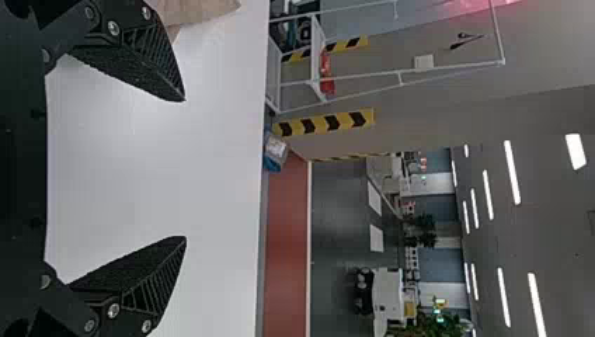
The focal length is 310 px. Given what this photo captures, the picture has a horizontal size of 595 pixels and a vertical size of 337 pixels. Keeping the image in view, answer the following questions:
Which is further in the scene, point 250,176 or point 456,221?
point 456,221

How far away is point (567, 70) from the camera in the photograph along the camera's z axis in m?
1.746

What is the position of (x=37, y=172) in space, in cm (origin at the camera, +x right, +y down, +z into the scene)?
(-8.4, 0.2, 9.6)

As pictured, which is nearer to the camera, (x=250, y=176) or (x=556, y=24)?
(x=250, y=176)

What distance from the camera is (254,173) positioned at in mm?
524

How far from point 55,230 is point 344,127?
209.7 centimetres

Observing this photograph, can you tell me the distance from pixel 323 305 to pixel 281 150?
194.4cm

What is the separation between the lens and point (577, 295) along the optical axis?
3.627 meters

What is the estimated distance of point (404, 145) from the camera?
258.3 cm

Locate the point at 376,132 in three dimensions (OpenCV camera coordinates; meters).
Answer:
(0.575, -0.266, 2.347)

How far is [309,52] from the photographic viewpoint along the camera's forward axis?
2.473m

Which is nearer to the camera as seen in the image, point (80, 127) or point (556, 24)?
point (80, 127)

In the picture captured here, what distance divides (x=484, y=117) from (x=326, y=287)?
2360mm

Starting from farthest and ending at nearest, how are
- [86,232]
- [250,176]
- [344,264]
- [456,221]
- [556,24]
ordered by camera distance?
1. [456,221]
2. [344,264]
3. [556,24]
4. [250,176]
5. [86,232]

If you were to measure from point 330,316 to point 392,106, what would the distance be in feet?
8.298

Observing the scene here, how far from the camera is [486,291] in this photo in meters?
8.495

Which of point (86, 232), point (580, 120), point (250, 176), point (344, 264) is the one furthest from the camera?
point (344, 264)

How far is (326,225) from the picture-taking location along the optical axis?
3.622 meters

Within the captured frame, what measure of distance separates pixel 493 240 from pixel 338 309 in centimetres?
552.2

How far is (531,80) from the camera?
1.805 meters

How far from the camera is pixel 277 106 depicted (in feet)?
7.803

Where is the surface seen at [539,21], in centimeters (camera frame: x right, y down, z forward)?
(148.1, -90.7, 188.4)

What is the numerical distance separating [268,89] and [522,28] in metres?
1.708
